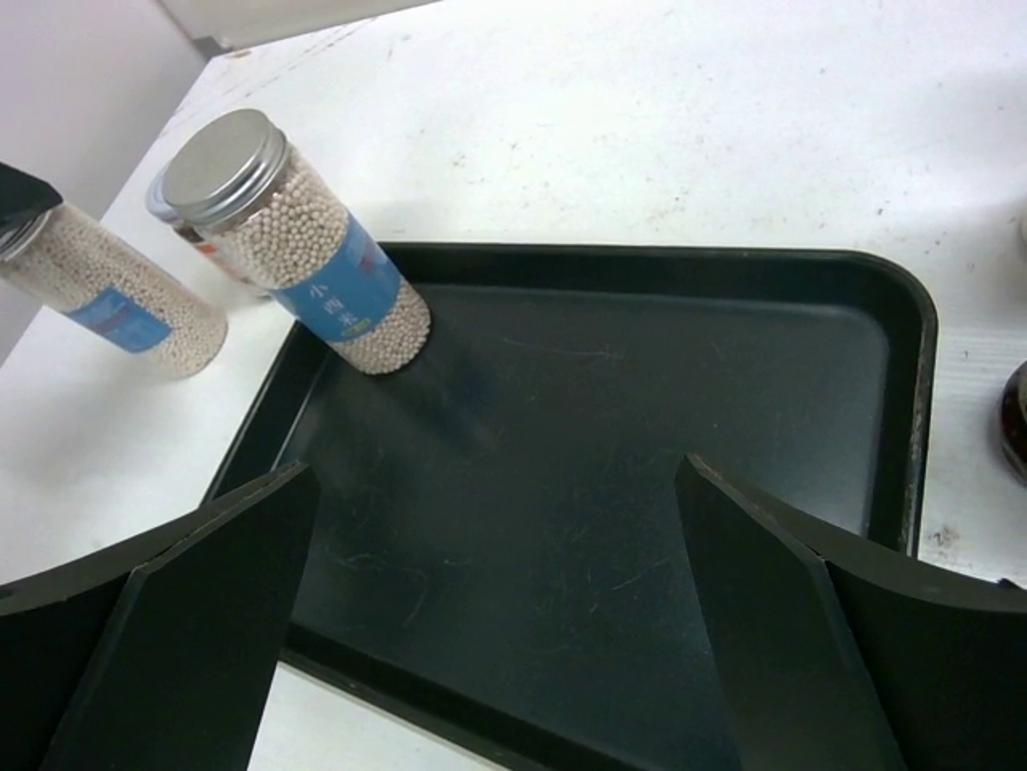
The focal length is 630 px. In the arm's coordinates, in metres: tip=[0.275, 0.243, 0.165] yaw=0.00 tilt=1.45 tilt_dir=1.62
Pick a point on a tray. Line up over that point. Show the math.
Tray: pixel (498, 593)
Going straight down, the gripper lands at: (641, 610)
Gap right in the image ≈ -0.064 m
Gap up in the image ≈ 0.014 m
Image right, in the arm's axes = (cos(yaw), sin(yaw)) = (cos(0.00), sin(0.00)) = (1.000, 0.000)
Image up, in the arm's axes = (-sin(yaw), cos(yaw)) = (0.000, 1.000)
Move = gap right × image right + gap up × image up = -0.064 × (1.000, 0.000) + 0.014 × (0.000, 1.000) = (-0.064, 0.014) m
Goal = tip + move = (0.275, 0.243) + (-0.064, 0.014) = (0.211, 0.257) m
Length of the move = √((-0.064)² + 0.014²) = 0.066 m
Already lined up (within 0.02 m)? 0.066 ≥ 0.02, so no
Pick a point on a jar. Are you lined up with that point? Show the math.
Jar: pixel (241, 183)
Going straight down, the gripper lands at: (641, 610)
Gap right in the image ≈ -0.113 m
Gap up in the image ≈ 0.149 m
Image right, in the arm's axes = (cos(yaw), sin(yaw)) = (cos(0.00), sin(0.00)) = (1.000, 0.000)
Image up, in the arm's axes = (-sin(yaw), cos(yaw)) = (0.000, 1.000)
Move = gap right × image right + gap up × image up = -0.113 × (1.000, 0.000) + 0.149 × (0.000, 1.000) = (-0.113, 0.149) m
Goal = tip + move = (0.275, 0.243) + (-0.113, 0.149) = (0.162, 0.392) m
Length of the move = √((-0.113)² + 0.149²) = 0.187 m
Lined up (within 0.02 m)? 0.187 ≥ 0.02, so no
